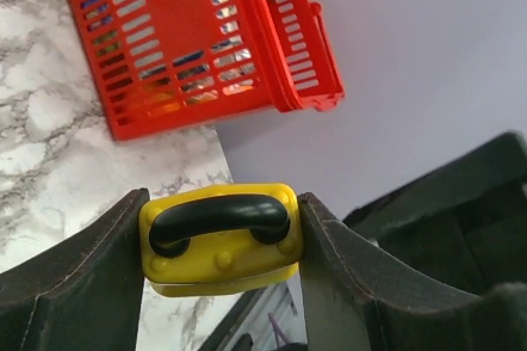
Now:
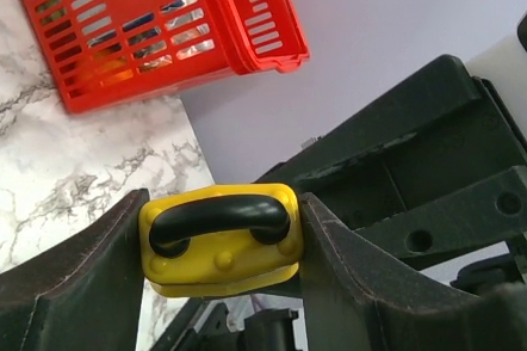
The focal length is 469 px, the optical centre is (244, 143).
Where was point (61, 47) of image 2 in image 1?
[113, 77]
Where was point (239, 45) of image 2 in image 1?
[283, 85]
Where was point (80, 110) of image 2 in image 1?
[126, 137]
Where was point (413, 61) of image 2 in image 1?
[446, 104]
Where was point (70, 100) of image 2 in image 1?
[118, 128]
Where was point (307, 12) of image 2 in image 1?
[343, 53]
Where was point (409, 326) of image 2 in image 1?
on the gripper
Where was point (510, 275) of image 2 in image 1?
out of view
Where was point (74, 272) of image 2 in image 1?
on the gripper
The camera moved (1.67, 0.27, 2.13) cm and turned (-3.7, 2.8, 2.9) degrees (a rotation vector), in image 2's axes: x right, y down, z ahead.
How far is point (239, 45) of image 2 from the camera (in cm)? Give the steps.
Same point in image 1: (283, 85)
Lens distortion: small
With the camera's turn undone = (283, 85) rotated by (3.7, -2.8, -2.9) degrees = (257, 53)
Shift in x = 257 - 239 = 18 px
Pixels from centre = 257 - 244 = 13 px
Depth = (focal length · move right - pixels from centre · move ahead) / shift = (469 · 1.67 - 13 · 2.13) / 18 = (783.23 - 27.69) / 18 = 755.54 / 18 = 42.0 cm
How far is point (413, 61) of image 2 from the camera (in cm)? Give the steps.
Same point in image 1: (446, 104)
Lens distortion: small
With the camera's turn undone = (446, 104) rotated by (3.7, -2.8, -2.9) degrees = (418, 65)
Shift in x = 418 - 413 = 5 px, too small to triangulate
Depth by eye ≈ 72.8 cm
